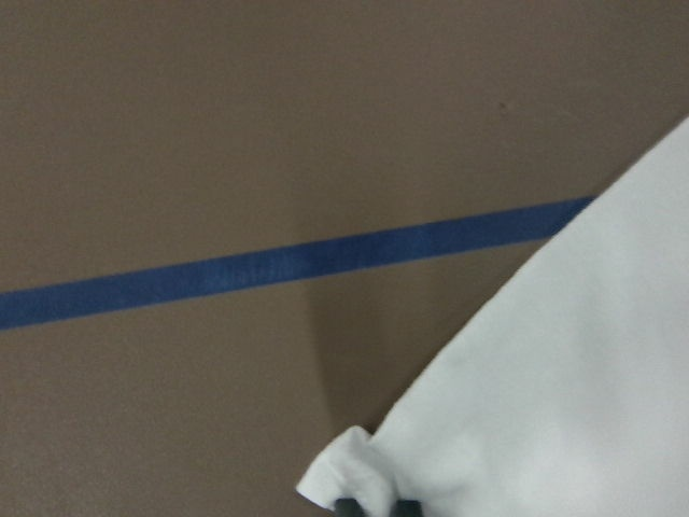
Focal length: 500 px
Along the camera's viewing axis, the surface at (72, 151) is 133 mm out.
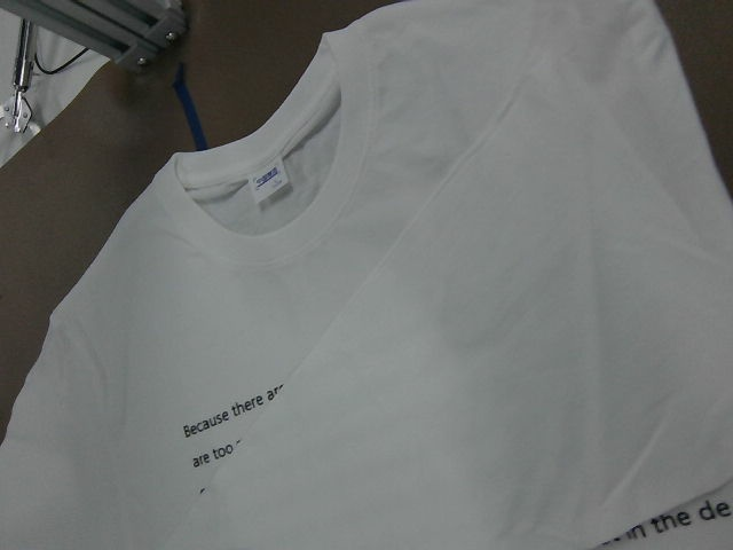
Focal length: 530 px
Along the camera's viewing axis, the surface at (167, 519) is 405 mm out.
